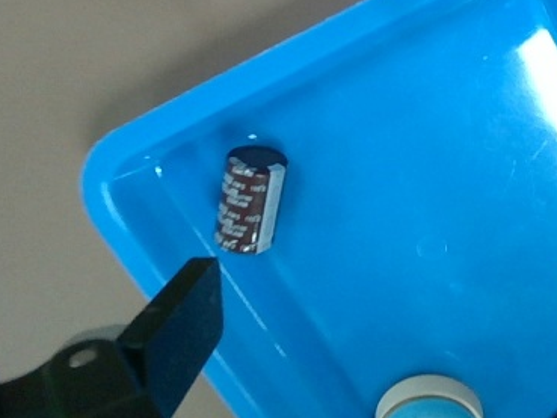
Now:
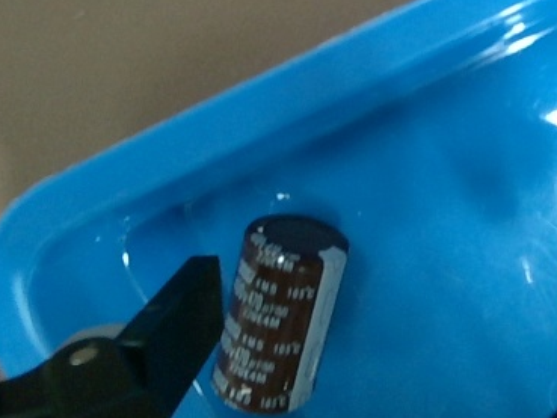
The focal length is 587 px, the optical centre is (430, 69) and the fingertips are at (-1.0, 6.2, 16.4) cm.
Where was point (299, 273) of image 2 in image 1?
[257, 178]
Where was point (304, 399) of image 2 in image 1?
[266, 247]
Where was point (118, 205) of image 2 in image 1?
[154, 144]
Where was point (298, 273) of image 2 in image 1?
[256, 178]
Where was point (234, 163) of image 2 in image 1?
[219, 118]
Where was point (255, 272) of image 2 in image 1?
[233, 178]
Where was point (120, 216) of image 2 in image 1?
[155, 149]
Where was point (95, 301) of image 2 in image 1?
[144, 197]
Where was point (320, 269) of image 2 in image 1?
[268, 175]
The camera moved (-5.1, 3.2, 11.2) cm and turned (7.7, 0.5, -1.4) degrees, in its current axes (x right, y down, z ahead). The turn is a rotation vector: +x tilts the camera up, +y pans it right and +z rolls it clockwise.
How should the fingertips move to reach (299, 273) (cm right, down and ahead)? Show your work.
Match in image 1: (257, 178)
Lens distortion: small
Corrected for the turn = (257, 178) rotated by (-7.7, -0.5, 1.4) degrees = (242, 258)
Disparity in x = 242 - 299 = -57 px
Pixels from centre = 242 - 430 = -188 px
Depth = (focal length × move right - pixels from centre × move ahead) / disparity = (587 × (-5.1) - (-188) × 11.2) / (-57) = (-2993.7 - (-2105.6)) / (-57) = -888.1 / (-57) = 15.6 cm
Right of the camera = (x - centre x) × depth / focal length = (299 - 430) × 15.6 / 587 = -3.5 cm
Down from the camera = (y - centre y) × depth / focal length = (273 - 69) × 15.6 / 587 = 5.4 cm
From the fingertips = (right, down, depth) - fingertips = (-3.5, 5.4, 15.6) - (-1.0, 6.2, 16.4) = (-2.5, -0.8, -0.8) cm
If I closed now, would that point be between the fingertips? maybe
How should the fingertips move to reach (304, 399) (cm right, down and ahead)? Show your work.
Match in image 1: (266, 247)
Lens distortion: small
Corrected for the turn = (266, 247) rotated by (-7.7, -0.5, 1.4) degrees = (246, 334)
Disparity in y = 334 - 399 = -65 px
Pixels from centre = 334 - 69 = 265 px
Depth = (focal length × move down - pixels from centre × move ahead) / disparity = (587 × 3.2 - 265 × 11.2) / (-65) = (1878.4 - 2968) / (-65) = -1089.6 / (-65) = 16.8 cm
Right of the camera = (x - centre x) × depth / focal length = (304 - 430) × 16.8 / 587 = -3.6 cm
Down from the camera = (y - centre y) × depth / focal length = (399 - 69) × 16.8 / 587 = 9.4 cm
From the fingertips = (right, down, depth) - fingertips = (-3.6, 9.4, 16.8) - (-1.0, 6.2, 16.4) = (-2.6, 3.2, 0.4) cm
If I closed now, would that point be between the fingertips? no
